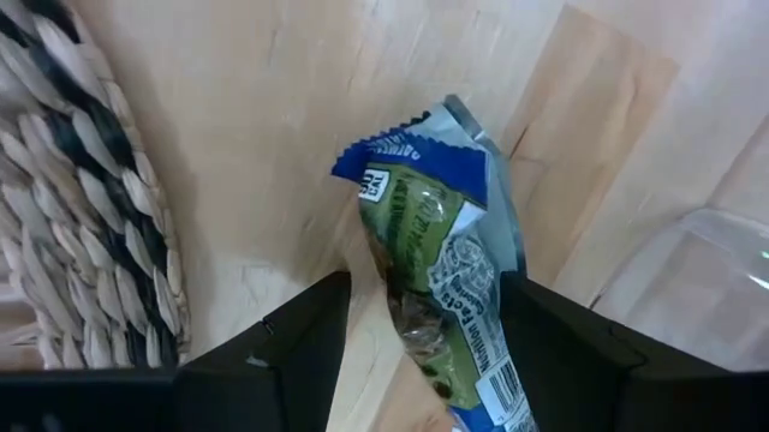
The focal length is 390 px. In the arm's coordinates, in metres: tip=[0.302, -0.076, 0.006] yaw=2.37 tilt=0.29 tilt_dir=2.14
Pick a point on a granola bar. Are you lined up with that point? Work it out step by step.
Granola bar: pixel (435, 259)
Spot straight below the gripper: (423, 287)
Error right in the picture ≈ -0.006 m (measured in the arm's xy plane; from this camera angle, the point appears right of the landing spot)
Error up in the picture ≈ 0.022 m
Picture right, in the arm's axes = (cos(yaw), sin(yaw)) = (cos(2.37), sin(2.37)) = (-0.717, 0.697)
Picture up, in the arm's axes = (-sin(yaw), cos(yaw)) = (-0.697, -0.717)
Move = error right × picture right + error up × picture up = -0.006 × (-0.717, 0.697) + 0.022 × (-0.697, -0.717) = (-0.011, -0.020) m
New position = tip + move = (0.302, -0.076) + (-0.011, -0.020) = (0.291, -0.096) m
Length of the move = √((-0.011)² + (-0.020)²) = 0.023 m
Lined up (within 0.02 m)? 0.023 ≥ 0.02, so no
